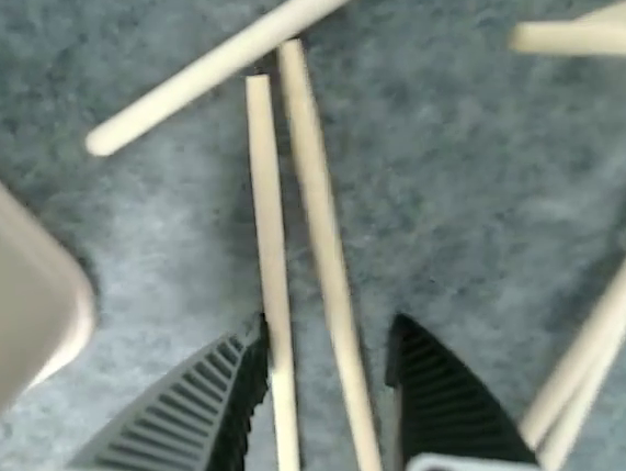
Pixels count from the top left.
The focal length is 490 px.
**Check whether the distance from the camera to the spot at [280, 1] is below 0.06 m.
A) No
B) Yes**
A) No

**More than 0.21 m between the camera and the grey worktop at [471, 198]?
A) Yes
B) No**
B) No

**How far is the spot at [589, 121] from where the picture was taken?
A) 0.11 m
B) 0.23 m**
A) 0.11 m

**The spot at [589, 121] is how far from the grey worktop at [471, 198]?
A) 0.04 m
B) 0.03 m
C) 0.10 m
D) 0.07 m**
B) 0.03 m

